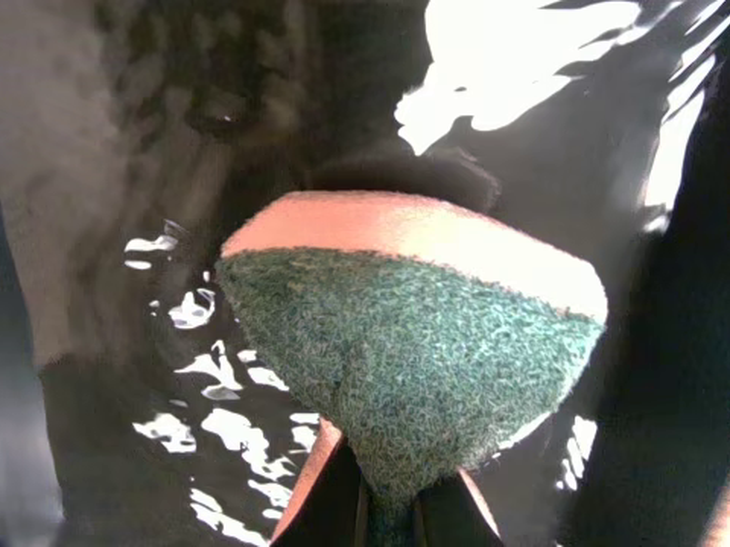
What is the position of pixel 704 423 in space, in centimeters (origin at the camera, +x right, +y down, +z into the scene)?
(6.8, 3.0, 9.5)

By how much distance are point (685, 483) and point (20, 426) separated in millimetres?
171

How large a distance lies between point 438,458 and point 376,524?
1.3 cm

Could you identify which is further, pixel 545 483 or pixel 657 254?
pixel 545 483

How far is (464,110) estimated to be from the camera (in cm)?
10.6

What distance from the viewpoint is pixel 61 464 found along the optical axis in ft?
0.491

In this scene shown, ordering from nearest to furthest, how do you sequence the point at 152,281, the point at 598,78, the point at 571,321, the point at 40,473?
the point at 571,321 < the point at 598,78 < the point at 152,281 < the point at 40,473

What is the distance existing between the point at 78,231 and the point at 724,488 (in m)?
0.150

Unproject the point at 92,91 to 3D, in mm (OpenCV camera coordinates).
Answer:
(-59, -39, 109)

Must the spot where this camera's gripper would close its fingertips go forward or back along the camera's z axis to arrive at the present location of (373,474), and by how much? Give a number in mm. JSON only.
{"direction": "back", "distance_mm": 25}

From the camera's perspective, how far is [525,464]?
0.464ft

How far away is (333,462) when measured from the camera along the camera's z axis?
7.5 cm

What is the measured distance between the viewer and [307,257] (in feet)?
0.251

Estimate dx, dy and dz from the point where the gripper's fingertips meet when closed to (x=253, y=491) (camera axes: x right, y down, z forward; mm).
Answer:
(-38, 33, 57)

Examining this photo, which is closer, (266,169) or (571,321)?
(571,321)

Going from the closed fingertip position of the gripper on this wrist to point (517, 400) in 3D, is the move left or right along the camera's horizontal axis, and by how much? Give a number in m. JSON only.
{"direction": "right", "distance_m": 0.018}

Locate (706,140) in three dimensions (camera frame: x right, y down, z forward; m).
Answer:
(0.069, -0.027, 0.096)

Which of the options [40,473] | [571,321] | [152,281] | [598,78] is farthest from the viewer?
[40,473]

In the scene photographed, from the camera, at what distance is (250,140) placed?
0.111 metres

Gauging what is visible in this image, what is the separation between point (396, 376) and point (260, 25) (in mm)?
77

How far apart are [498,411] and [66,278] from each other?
0.111 meters

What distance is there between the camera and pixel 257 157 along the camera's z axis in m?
0.112

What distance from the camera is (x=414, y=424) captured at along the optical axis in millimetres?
69

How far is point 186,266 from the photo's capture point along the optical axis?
124mm

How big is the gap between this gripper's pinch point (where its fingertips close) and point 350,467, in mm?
23

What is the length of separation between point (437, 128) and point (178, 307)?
0.078 metres

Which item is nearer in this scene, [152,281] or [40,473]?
[152,281]
